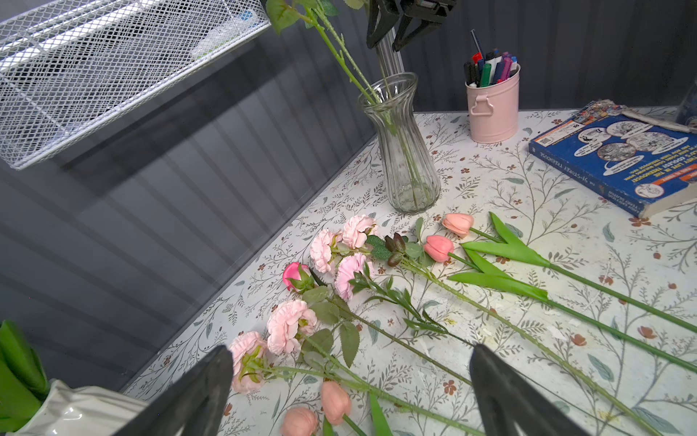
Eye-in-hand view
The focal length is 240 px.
1. Is the gripper going to be short of the stem seen at 557,268 even after moving 30 centimetres in the direction it points? (Y/N)
N
2. For alignment with the stem seen at 557,268, is a left correction of the hand required? (Y/N)
N
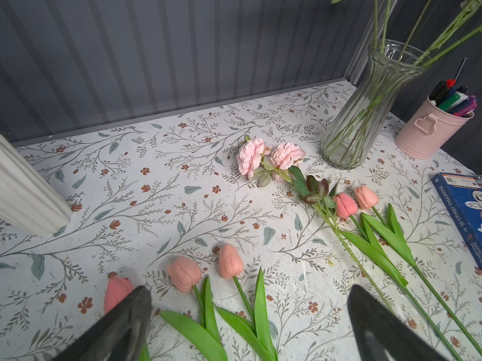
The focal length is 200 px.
3. Is the gripper going to be short of the white vase even after moving 7.1 centimetres in the direction it points? (Y/N)
Y
4. For alignment with the white vase, is a left correction of the hand required? (Y/N)
Y
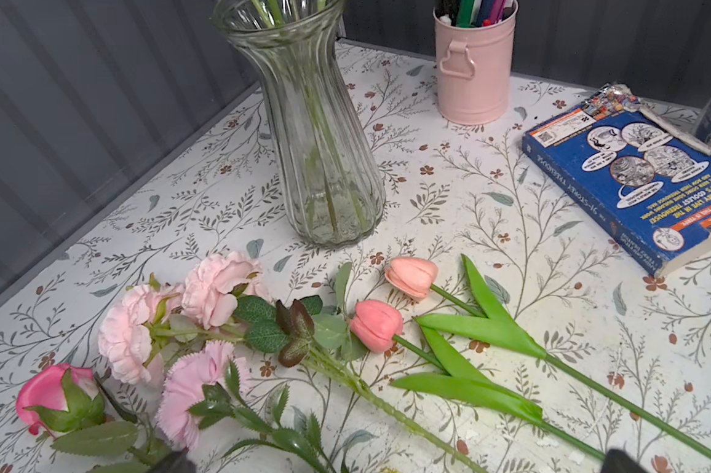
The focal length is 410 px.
5. Is the gripper going to be short of the pink pen cup even after moving 20 centimetres in the direction it points? (Y/N)
Y
6. For alignment with the pink pen cup, is a left correction of the hand required? (Y/N)
N
